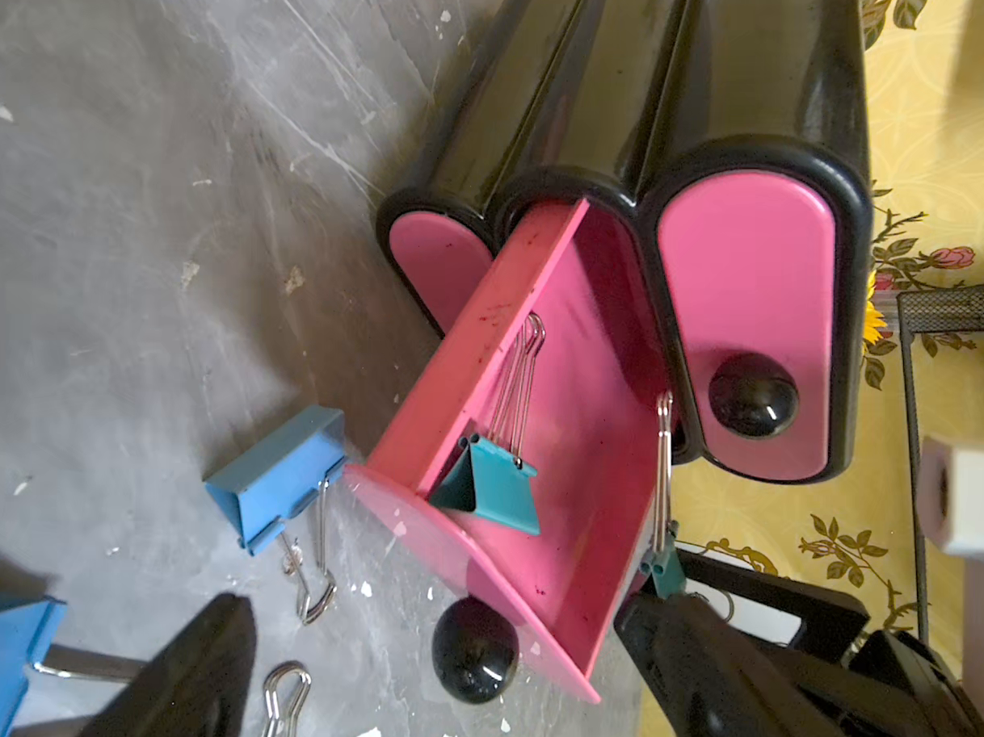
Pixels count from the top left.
- Quick sanity check: is the teal binder clip located at (485,486) closer than 0.06m to the end effector tips?
- No.
- From the tips of the fingers, how far forward along the approach axis is the bottom drawer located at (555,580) in meters? Use a full sentence.
- The forward offset of the bottom drawer from the gripper's fingertips along the approach axis is 0.112m.
- Which side of the fingers is the bottom drawer on, and how far over in meters? Use a full sentence.
- The off-center distance of the bottom drawer from the gripper centerline is 0.050m to the right.
